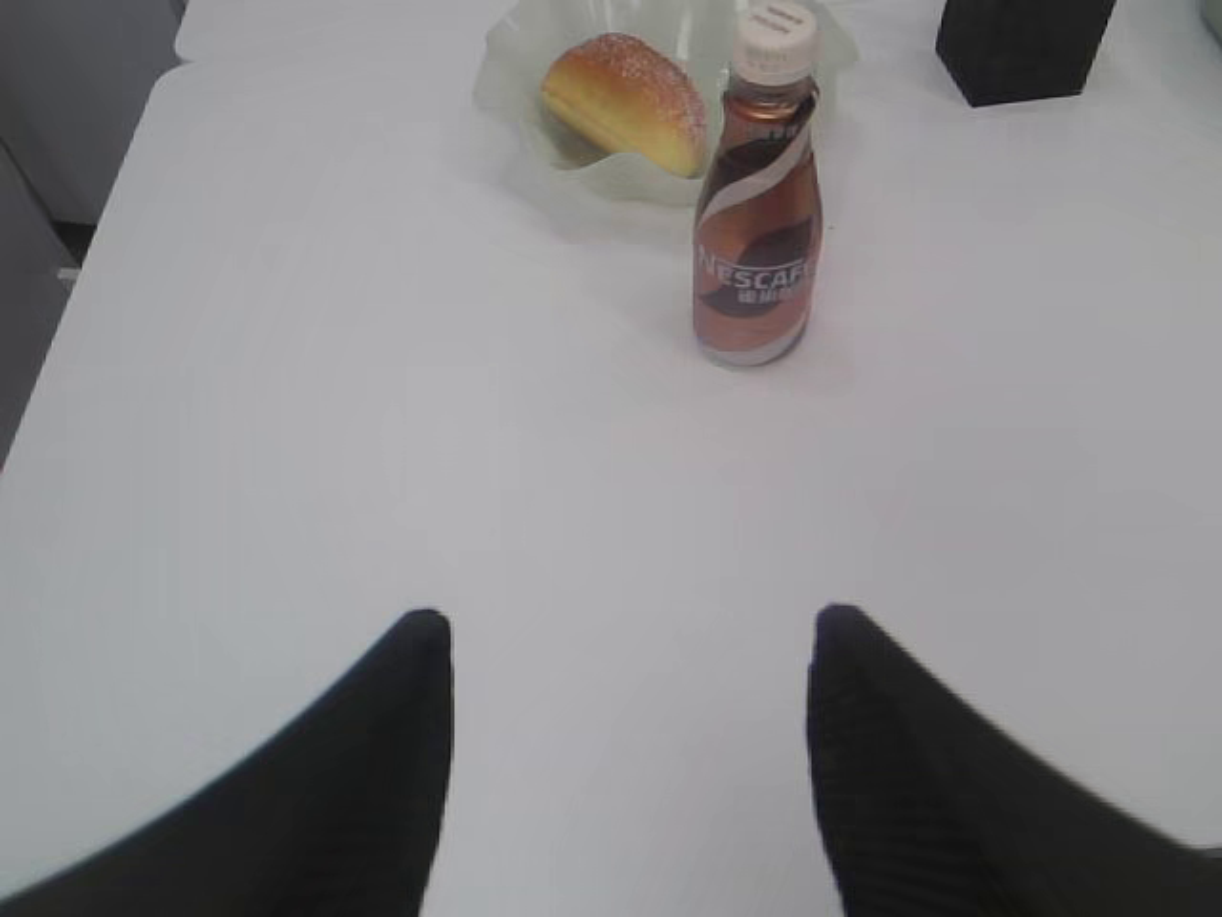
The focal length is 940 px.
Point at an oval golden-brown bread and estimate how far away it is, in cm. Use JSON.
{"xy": [608, 86], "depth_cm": 52.6}
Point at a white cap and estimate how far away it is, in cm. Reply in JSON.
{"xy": [774, 39], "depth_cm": 34.8}
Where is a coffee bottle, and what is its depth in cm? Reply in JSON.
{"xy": [760, 209], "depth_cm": 39.5}
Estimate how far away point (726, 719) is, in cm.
36.1
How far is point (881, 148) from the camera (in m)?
0.573
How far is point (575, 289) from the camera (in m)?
0.511
